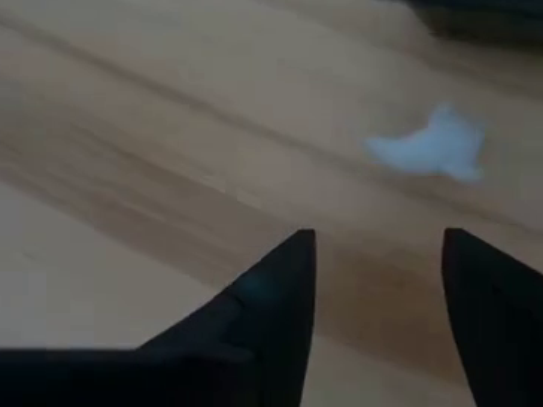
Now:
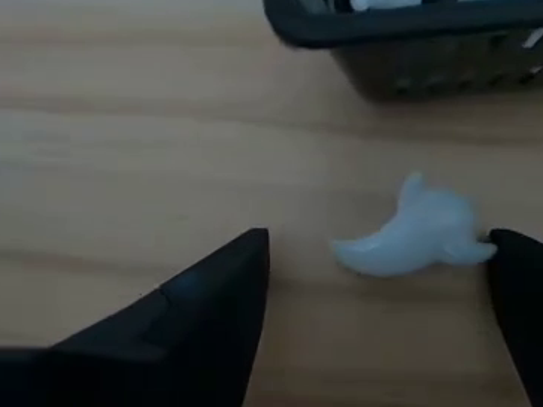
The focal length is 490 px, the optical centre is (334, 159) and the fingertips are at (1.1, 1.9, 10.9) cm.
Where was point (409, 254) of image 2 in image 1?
[420, 162]
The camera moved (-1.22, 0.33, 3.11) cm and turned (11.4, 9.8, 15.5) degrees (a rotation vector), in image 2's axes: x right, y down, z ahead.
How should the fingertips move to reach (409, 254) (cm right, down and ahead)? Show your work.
Same point in image 1: (420, 162)
Lens distortion: small
Without the rotation = (420, 162) rotated by (-11.4, -9.8, -15.5) degrees = (348, 247)
Disparity in x = 348 - 409 = -61 px
Pixels from centre = 348 - 334 = 14 px
Depth = (focal length * move right - pixels from centre * move ahead) / disparity = (490 * (-1.22) - 14 * 3.11) / (-61) = (-597.8 - 43.54) / (-61) = -641.34 / (-61) = 10.5 cm
Right of the camera = (x - centre x) * depth / focal length = (409 - 334) * 10.5 / 490 = 1.6 cm
Down from the camera = (y - centre y) * depth / focal length = (254 - 159) * 10.5 / 490 = 2.0 cm
From the fingertips = (right, down, depth) - fingertips = (1.6, 2.0, 10.5) - (1.1, 1.9, 10.9) = (0.5, 0.1, -0.4) cm
Would closing now pinch that exact spot? yes
